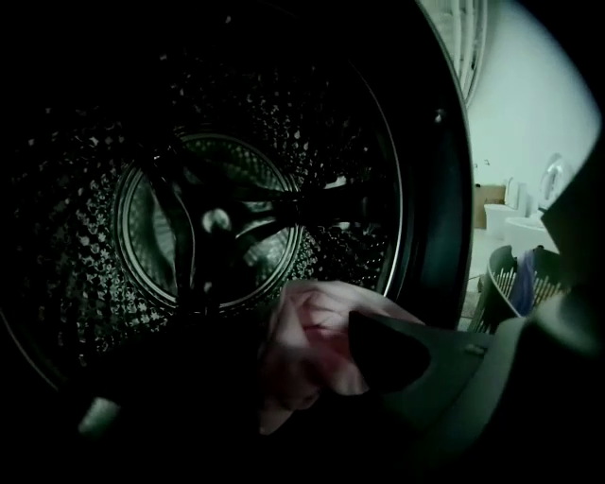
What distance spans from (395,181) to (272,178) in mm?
382

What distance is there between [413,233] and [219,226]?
0.431m

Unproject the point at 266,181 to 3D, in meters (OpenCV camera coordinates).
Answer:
(-0.121, -0.198, 0.426)

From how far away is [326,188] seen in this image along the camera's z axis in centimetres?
34.5

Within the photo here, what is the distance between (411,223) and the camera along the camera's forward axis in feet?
0.485

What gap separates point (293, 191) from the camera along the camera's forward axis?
0.447m

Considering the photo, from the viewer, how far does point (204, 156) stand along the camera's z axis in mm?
303

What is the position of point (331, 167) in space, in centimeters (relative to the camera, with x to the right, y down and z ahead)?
(6.4, -18.0, 31.0)

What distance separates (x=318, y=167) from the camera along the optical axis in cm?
34.3

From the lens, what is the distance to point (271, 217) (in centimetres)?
44.8

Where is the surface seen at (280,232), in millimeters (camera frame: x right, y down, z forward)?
(-79, -38, 465)

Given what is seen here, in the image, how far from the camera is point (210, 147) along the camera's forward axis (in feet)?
1.008

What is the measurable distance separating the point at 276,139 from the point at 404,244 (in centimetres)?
39.2

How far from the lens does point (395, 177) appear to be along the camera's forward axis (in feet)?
0.493

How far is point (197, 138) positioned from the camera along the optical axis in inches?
10.76

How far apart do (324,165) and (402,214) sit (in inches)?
9.46
